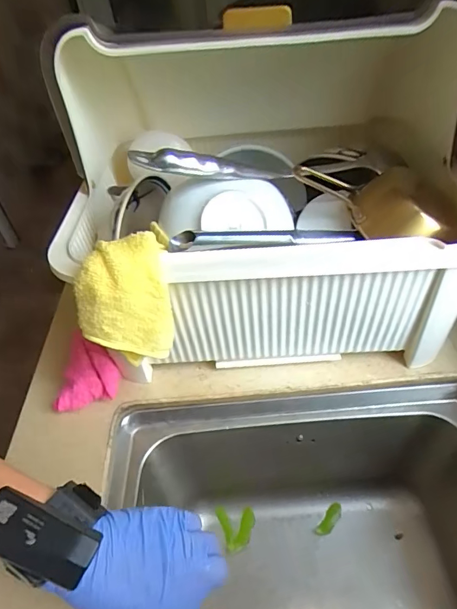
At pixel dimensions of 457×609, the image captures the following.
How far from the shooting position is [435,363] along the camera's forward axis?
0.49 metres

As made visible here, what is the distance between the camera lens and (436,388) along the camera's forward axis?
485 mm

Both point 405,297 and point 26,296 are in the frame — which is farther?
point 26,296

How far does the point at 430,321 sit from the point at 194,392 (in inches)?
10.75

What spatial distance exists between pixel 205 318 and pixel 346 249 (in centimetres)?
15.2

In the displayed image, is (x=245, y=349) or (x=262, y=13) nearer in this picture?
(x=262, y=13)

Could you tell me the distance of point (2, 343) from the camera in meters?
1.99

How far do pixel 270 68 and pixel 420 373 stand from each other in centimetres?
36.5

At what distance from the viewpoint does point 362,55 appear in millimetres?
419

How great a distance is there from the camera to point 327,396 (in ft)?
1.61

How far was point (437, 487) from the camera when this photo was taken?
53.9 centimetres

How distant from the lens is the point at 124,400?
1.626ft

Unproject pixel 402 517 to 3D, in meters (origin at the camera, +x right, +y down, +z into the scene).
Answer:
(0.246, 0.302, 0.567)

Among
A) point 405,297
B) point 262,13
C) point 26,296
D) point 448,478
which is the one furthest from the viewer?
point 26,296

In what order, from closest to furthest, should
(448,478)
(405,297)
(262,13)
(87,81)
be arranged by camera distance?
(262,13) → (405,297) → (87,81) → (448,478)

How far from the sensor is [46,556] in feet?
0.77

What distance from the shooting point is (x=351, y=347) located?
47.1 cm

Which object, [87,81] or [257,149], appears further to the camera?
[257,149]

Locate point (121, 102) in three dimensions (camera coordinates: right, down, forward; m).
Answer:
(-0.118, -0.223, 0.488)

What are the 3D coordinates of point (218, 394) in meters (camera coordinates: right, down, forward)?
(-0.012, 0.106, 0.491)

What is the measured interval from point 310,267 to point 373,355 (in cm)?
18.6

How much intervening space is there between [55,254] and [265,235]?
0.20 metres

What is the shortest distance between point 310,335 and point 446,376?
0.17 metres
